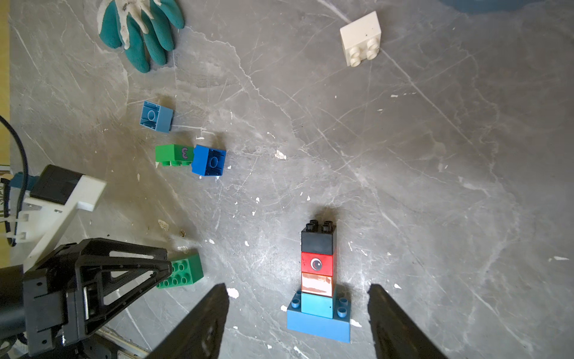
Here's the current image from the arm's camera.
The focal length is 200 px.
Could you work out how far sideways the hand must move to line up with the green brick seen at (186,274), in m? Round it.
0.14 metres to the left
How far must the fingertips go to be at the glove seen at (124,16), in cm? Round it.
~40 centimetres
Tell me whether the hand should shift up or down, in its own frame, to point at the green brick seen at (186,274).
Down
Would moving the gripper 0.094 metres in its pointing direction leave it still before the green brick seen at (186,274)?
Yes
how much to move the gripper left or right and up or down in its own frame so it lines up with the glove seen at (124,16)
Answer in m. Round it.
0.24 metres to the left, 0.15 metres up
